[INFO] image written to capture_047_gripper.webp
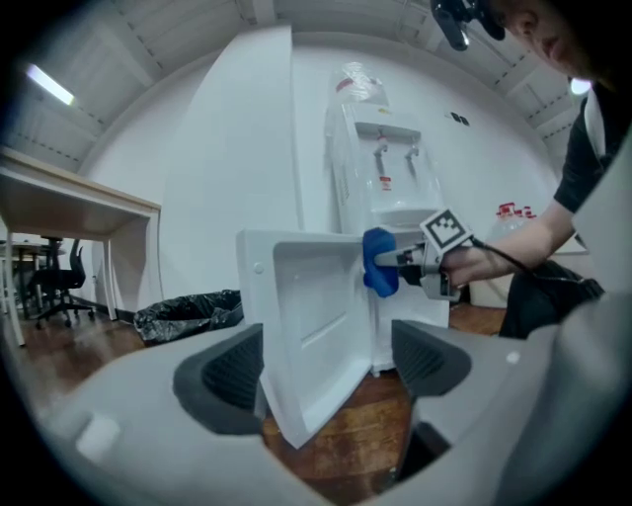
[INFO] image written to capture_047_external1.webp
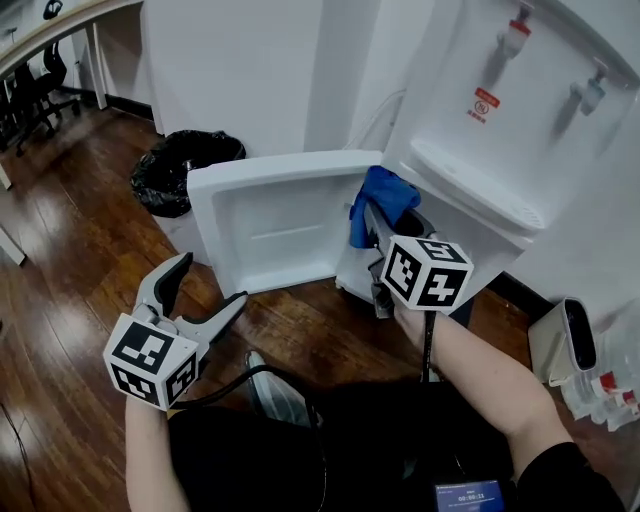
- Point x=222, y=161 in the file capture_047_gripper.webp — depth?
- ~40.5 cm.
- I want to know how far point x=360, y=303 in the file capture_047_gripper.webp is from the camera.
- ~35.6 cm.
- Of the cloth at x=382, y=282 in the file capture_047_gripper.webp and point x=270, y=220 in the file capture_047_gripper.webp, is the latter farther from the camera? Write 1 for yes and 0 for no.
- 1
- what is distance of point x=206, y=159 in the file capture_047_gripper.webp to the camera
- ~40.5 cm.
